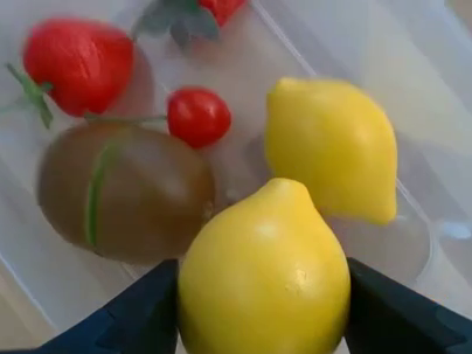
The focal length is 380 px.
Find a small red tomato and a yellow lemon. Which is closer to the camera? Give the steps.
Small red tomato: pixel (199, 116), depth ~ 14.4 cm
Yellow lemon: pixel (337, 145), depth ~ 12.0 cm
Comparison: 12.0 < 14.4
Answer: yellow lemon
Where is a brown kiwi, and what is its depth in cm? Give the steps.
Pixel: (124, 193)
Edge pixels: (98, 255), (152, 128)
Apparent size = sqrt((152 - 98)**2 + (255 - 128)**2) = 138 px
True size ~ 4.9 cm
Distance from the camera = focal length * true size / apparent size = 380 * 4.9 / 138 = 13.5 cm
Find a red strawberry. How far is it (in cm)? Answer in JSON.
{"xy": [81, 61], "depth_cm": 13.8}
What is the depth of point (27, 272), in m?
0.192
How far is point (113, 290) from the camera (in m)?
0.190
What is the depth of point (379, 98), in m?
0.169
